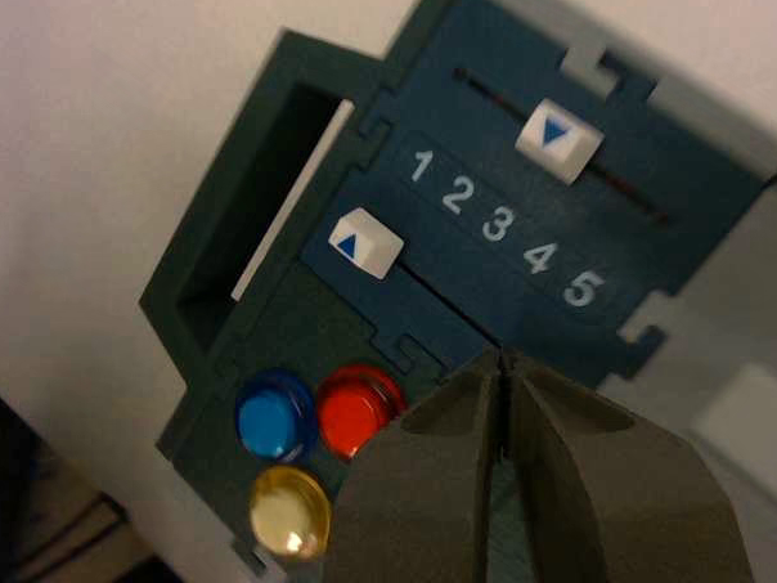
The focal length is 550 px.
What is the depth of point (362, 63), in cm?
16.6
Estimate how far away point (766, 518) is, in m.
0.140
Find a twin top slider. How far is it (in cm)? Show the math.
Position in the image: (558, 142)
Endpoints: (528, 119), (588, 161)
Span in the image = √((588 - 528)² + (161 - 119)²) = 73 px
True span ≈ 1.9 cm
Distance = focal length · true span / span in the image = 550 · 1.9 / 73 = 14.3 cm
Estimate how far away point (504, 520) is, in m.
0.162
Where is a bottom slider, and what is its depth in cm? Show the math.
Position in the image: (367, 243)
Endpoints: (338, 220), (393, 264)
Span in the image = √((393 - 338)² + (264 - 220)²) = 70 px
True span ≈ 2.0 cm
Distance = focal length · true span / span in the image = 550 · 2.0 / 70 = 15.7 cm
